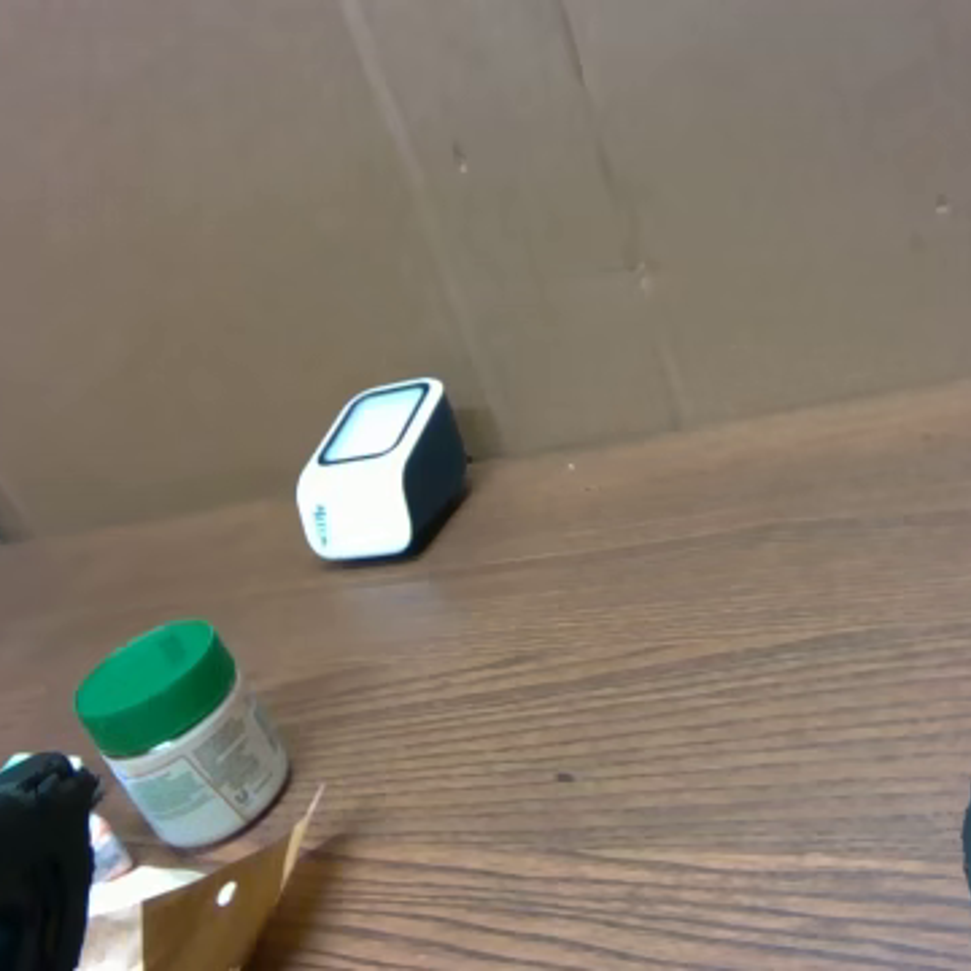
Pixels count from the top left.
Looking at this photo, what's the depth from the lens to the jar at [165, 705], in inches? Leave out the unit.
14.4
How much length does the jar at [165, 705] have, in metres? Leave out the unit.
0.099
